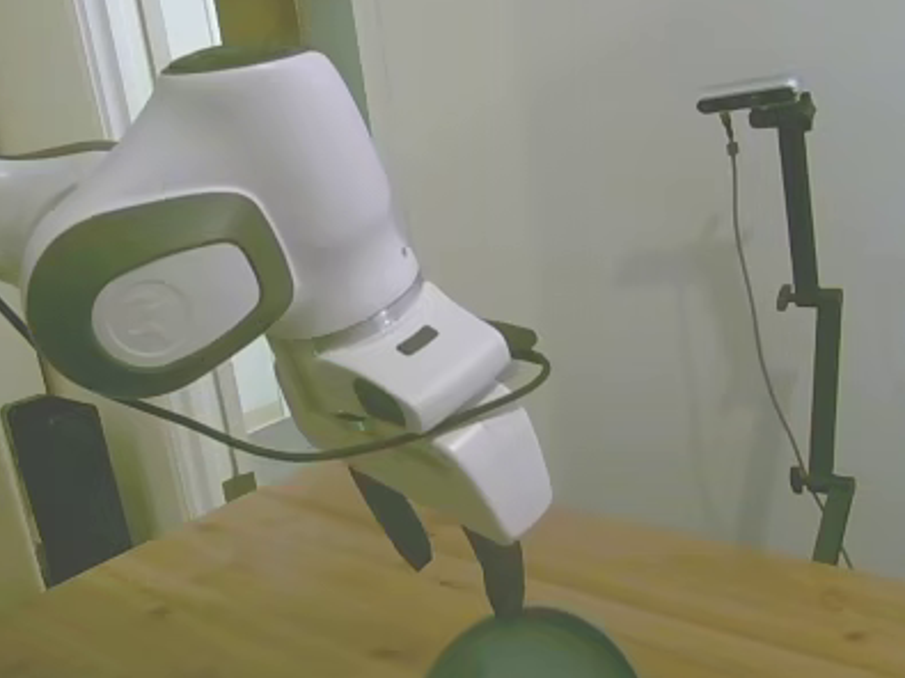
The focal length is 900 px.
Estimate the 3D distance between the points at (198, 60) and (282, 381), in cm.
22.1
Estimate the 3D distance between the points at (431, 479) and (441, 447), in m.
0.052
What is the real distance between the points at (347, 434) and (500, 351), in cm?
13.4
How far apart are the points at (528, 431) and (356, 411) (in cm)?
8.5
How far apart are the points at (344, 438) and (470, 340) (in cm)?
13.5
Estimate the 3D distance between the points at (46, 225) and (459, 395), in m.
0.191
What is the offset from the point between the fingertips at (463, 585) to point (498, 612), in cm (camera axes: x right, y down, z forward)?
2.0, 0.4, -4.9
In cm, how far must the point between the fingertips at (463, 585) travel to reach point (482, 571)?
7.1
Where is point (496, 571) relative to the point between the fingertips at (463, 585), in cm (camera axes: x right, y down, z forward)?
1.8, -2.5, -6.6
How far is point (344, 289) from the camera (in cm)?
42.2
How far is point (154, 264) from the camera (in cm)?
36.5
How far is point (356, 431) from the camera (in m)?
0.510
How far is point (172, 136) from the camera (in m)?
0.377
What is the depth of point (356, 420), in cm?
47.2
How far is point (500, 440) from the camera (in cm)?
42.8
